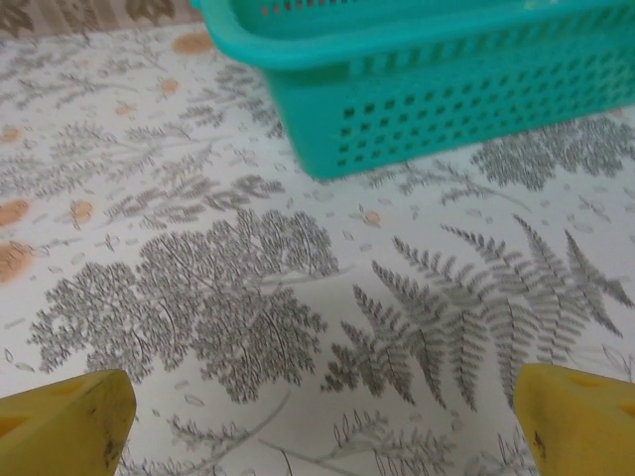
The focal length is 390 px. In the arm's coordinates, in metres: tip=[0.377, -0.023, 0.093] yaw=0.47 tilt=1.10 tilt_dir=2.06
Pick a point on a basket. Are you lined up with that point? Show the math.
Basket: at (378, 83)
Where the gripper would land if lowered straight down: (330, 445)
Offset right in the image ≈ 0.025 m
Offset up in the image ≈ 0.130 m
Image right, in the arm's axes = (cos(yaw), sin(yaw)) = (cos(0.47), sin(0.47)) = (0.892, 0.453)
Image up, in the arm's axes = (-sin(yaw), cos(yaw)) = (-0.453, 0.892)
Move = offset right · image right + offset up · image up = 0.025 · (0.892, 0.453) + 0.130 · (-0.453, 0.892) = (-0.037, 0.127) m
Goal = tip + move = (0.377, -0.023) + (-0.037, 0.127) = (0.340, 0.104) m
Length of the move = √((-0.037)² + 0.127²) = 0.132 m
Lined up (within 0.02 m)? 0.132 ≥ 0.02, so no
